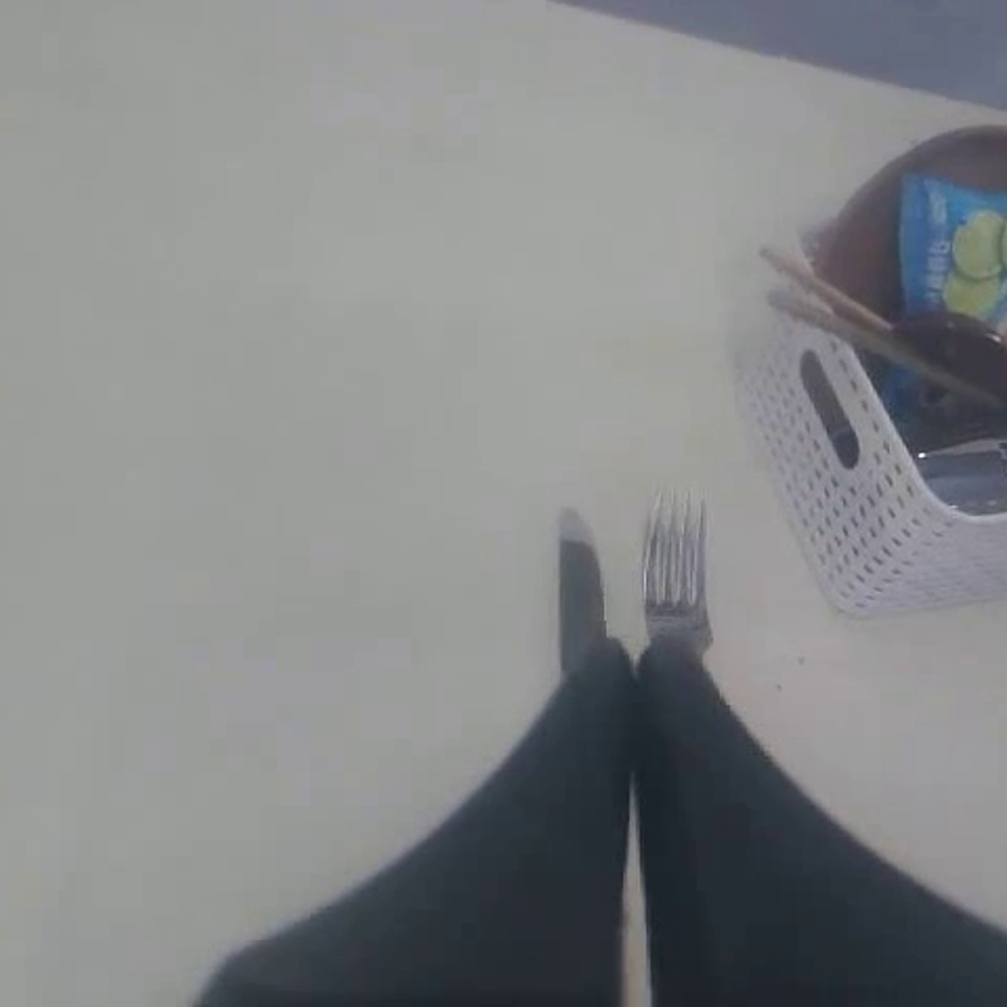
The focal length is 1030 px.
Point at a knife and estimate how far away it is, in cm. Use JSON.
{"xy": [584, 630], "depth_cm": 38.6}
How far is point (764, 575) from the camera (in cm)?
43.1
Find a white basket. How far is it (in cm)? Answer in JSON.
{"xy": [886, 546], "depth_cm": 37.3}
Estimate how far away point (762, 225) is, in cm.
57.1
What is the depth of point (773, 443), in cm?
45.1
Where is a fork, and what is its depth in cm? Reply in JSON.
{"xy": [676, 525], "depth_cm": 43.0}
